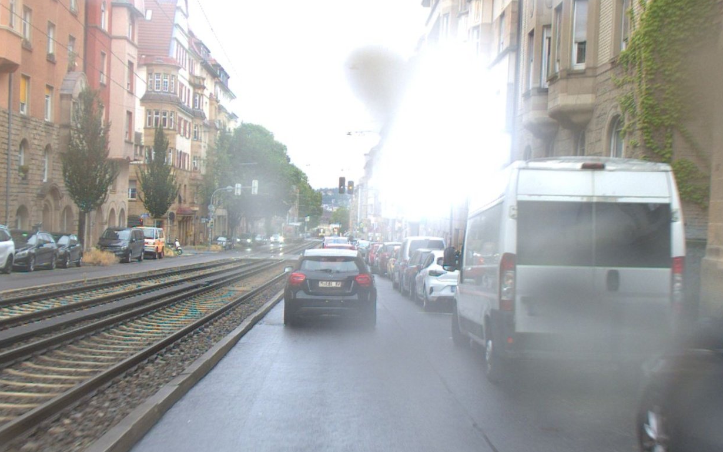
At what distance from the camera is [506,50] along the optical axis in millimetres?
41088

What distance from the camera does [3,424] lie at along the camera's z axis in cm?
797

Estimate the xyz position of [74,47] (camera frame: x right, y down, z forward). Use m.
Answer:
(-17.41, -10.28, 57.24)

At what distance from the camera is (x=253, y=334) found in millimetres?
16772

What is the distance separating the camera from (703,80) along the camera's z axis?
70.3 ft

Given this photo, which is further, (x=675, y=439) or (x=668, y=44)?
(x=668, y=44)

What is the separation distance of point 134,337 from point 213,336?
4.38 feet

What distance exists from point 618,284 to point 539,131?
20349 millimetres

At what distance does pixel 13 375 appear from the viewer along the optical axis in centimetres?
1072

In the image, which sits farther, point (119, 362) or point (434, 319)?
point (434, 319)

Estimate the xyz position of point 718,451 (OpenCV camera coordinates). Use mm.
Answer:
(1993, 1200, 5338)

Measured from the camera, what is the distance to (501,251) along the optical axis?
35.0 ft

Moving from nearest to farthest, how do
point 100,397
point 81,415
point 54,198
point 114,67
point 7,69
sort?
point 81,415 < point 100,397 < point 7,69 < point 54,198 < point 114,67

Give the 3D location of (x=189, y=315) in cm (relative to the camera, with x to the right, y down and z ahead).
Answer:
(-391, 196, 2146)

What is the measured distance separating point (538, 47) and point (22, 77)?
28476 millimetres

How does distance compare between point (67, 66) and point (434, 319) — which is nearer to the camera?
point (434, 319)

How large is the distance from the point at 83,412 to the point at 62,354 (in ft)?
15.1

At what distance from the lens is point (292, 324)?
56.2ft

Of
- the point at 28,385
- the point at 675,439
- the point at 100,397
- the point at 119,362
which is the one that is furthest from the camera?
the point at 119,362

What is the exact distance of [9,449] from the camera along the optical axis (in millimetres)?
6846

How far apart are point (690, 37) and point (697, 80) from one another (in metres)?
1.07

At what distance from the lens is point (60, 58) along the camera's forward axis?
5380 cm

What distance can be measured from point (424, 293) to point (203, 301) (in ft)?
21.5
